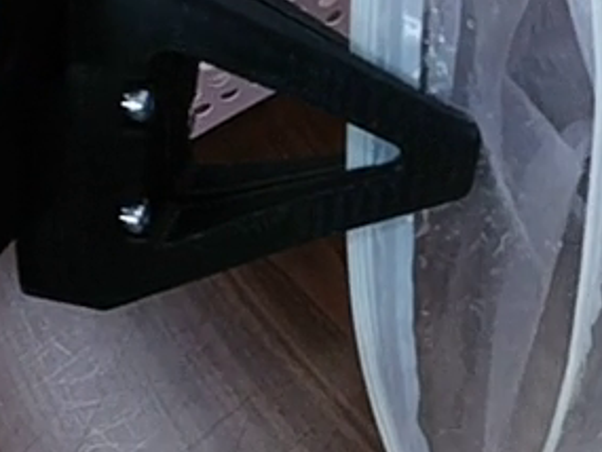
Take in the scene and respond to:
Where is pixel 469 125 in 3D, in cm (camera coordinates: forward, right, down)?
(13.1, 3.2, -1.9)

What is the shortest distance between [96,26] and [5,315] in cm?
28.9

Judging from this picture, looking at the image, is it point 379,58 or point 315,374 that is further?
point 315,374

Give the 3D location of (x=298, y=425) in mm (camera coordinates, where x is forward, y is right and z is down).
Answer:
(304, -3, 86)

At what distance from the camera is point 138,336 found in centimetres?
33.5

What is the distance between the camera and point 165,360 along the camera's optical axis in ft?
1.074

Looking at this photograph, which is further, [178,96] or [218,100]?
[218,100]

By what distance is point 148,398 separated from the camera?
324 mm

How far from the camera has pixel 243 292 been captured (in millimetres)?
328

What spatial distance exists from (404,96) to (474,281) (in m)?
0.046

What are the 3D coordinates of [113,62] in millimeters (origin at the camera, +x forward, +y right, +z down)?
(110, -30, -25)

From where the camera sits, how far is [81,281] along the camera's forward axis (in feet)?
0.423

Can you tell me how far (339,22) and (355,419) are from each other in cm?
17.7

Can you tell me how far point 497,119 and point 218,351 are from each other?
0.216 metres

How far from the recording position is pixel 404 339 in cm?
14.9

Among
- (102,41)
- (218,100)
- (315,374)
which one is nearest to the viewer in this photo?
(102,41)

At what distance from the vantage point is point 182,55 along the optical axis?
0.397 feet

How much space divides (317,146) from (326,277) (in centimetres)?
6.5

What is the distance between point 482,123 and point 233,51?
2.06 inches

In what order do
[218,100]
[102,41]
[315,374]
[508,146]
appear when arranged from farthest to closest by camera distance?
1. [218,100]
2. [315,374]
3. [508,146]
4. [102,41]

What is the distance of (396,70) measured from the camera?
13.0 centimetres

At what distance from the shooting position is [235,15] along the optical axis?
111 mm

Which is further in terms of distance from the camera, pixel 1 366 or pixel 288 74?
pixel 1 366
